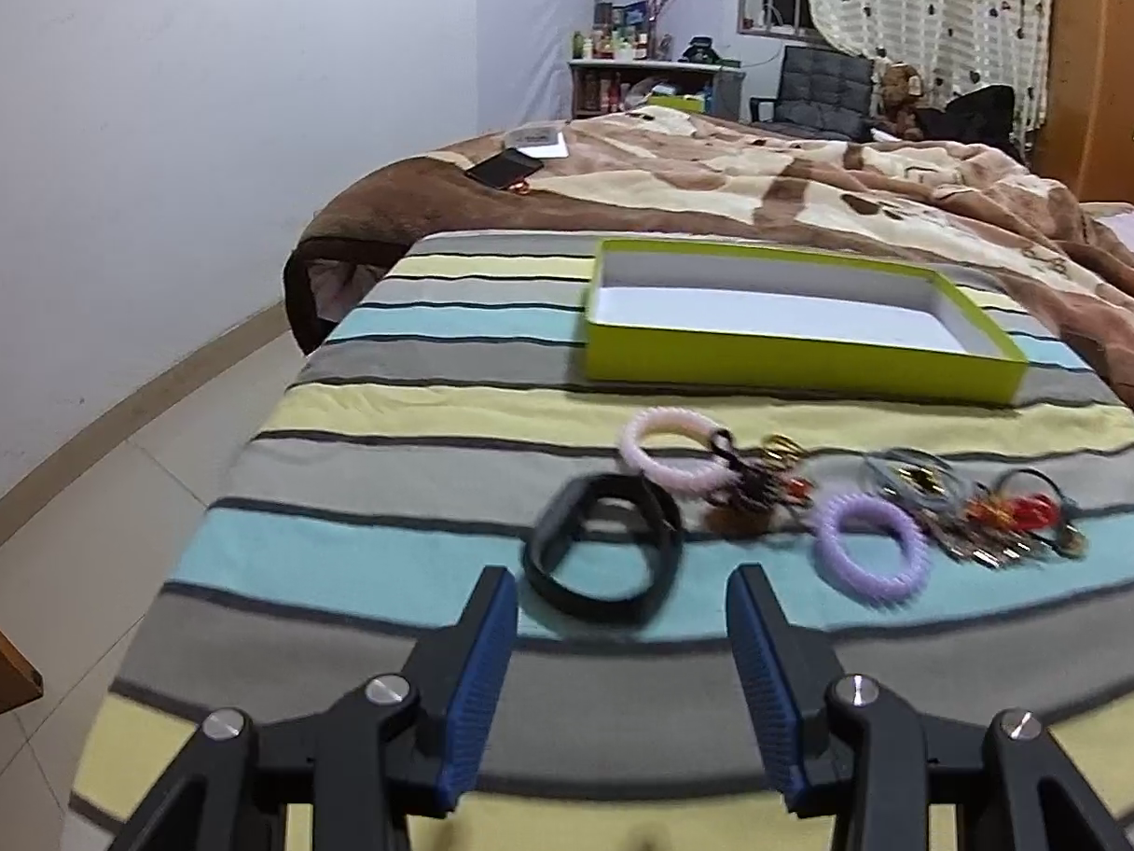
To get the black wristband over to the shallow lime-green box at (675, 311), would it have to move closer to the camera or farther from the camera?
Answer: Farther
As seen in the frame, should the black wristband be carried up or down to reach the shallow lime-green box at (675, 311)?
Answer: Up
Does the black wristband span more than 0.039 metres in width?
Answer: Yes
